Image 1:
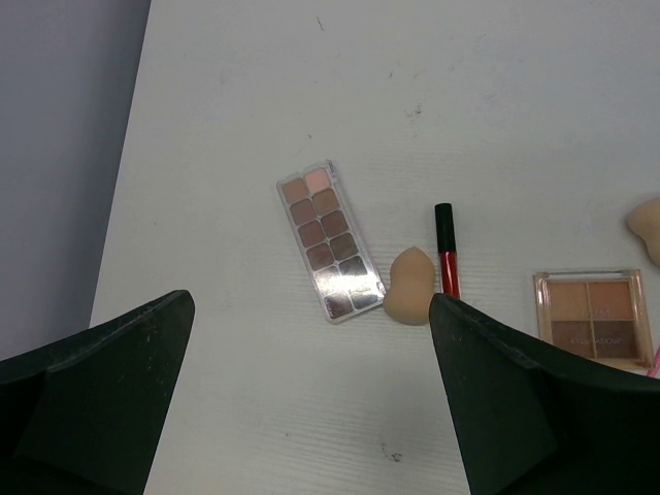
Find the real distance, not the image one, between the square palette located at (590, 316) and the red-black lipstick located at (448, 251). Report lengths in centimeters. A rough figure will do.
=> 11 centimeters
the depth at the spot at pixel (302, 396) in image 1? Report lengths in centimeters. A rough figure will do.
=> 31 centimeters
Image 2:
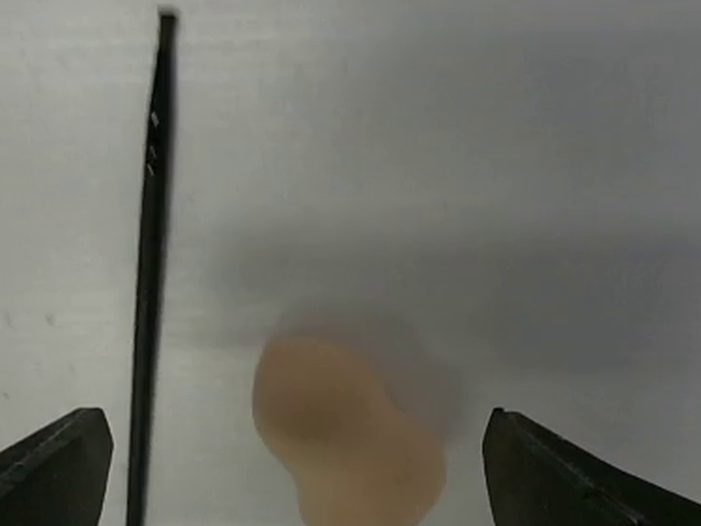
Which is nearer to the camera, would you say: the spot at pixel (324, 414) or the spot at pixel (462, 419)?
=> The spot at pixel (324, 414)
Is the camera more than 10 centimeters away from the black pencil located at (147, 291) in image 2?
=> Yes
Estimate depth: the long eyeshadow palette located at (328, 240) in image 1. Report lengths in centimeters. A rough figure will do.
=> 33 centimeters
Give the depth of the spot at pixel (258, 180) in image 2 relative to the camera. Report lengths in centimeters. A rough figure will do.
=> 18 centimeters
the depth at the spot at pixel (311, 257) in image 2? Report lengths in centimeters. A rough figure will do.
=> 19 centimeters
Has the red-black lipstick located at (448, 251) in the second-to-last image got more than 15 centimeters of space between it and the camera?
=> Yes
